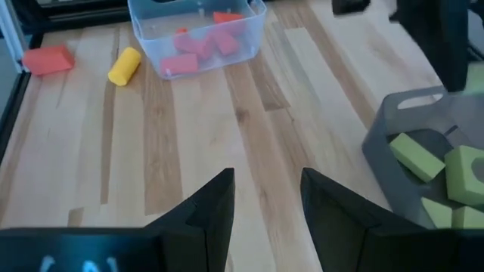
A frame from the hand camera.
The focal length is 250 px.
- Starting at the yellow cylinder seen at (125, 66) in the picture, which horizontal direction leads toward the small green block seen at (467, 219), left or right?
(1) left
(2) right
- (2)
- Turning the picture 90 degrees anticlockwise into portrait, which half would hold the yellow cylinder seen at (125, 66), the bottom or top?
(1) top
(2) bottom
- (2)
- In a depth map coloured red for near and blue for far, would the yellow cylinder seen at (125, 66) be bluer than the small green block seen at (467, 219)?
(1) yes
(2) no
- (1)
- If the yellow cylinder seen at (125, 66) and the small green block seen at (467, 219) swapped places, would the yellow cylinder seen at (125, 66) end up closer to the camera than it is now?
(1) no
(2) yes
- (2)
